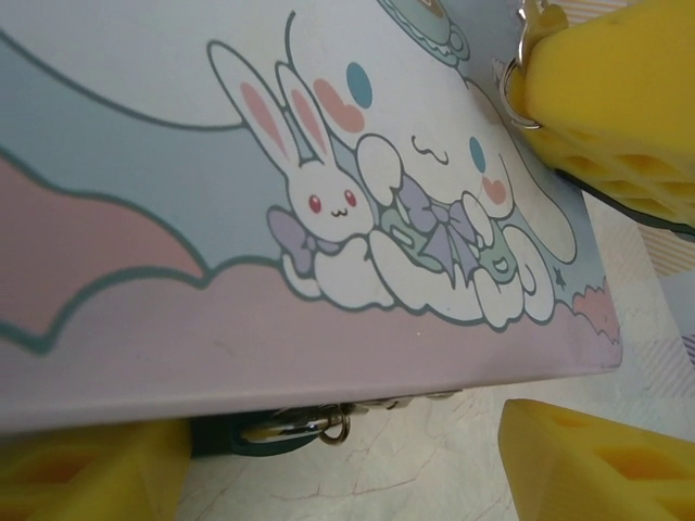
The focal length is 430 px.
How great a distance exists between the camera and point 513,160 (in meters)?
0.10

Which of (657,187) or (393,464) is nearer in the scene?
(657,187)

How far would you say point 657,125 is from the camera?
0.08 m

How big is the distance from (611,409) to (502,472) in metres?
0.17

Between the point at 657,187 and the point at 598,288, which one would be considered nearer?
the point at 657,187

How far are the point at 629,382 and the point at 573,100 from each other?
352mm

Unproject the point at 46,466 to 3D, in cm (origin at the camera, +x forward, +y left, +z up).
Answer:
(7.0, 4.9, -3.4)

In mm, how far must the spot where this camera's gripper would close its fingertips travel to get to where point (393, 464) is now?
66

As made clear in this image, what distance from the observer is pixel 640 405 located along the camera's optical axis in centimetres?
34.8

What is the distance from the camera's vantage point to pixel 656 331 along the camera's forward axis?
1.509ft

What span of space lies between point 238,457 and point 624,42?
4.88 inches

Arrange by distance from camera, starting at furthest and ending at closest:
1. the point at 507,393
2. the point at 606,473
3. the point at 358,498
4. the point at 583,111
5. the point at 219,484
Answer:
the point at 507,393 > the point at 358,498 > the point at 219,484 > the point at 583,111 > the point at 606,473

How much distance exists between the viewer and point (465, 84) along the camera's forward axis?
0.10 meters

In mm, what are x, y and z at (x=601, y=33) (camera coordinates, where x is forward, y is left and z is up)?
(78, -48, 42)

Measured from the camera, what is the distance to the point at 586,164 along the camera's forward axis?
105 millimetres

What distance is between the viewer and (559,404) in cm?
24.7

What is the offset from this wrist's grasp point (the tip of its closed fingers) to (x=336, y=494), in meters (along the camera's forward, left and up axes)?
(0.034, 0.002, -0.034)

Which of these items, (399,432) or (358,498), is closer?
(358,498)

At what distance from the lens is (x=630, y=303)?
42.1cm

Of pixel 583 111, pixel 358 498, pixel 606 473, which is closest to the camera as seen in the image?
pixel 606 473

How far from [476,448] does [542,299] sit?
0.11 metres

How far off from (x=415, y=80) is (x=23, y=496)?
0.09 meters

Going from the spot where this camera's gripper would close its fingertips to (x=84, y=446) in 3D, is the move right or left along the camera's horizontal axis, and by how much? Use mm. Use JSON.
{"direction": "left", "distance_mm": 44}

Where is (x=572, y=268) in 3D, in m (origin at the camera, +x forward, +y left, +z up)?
(0.110, -0.060, -0.002)

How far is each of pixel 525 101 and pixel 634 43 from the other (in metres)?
0.02

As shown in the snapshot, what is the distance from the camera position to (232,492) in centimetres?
10.6

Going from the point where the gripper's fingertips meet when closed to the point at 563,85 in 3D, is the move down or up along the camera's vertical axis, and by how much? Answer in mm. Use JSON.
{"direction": "up", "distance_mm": 70}
